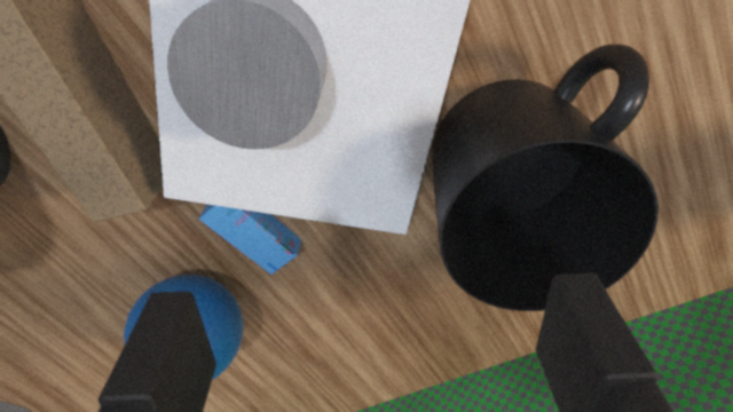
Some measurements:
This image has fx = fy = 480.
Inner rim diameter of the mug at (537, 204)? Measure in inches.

~3.2 inches

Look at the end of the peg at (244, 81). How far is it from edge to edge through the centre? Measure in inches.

~2.1 inches

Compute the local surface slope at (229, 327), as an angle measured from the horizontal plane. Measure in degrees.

~78°

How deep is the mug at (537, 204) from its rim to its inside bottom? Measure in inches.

~2.7 inches

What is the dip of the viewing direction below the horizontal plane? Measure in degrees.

~57°

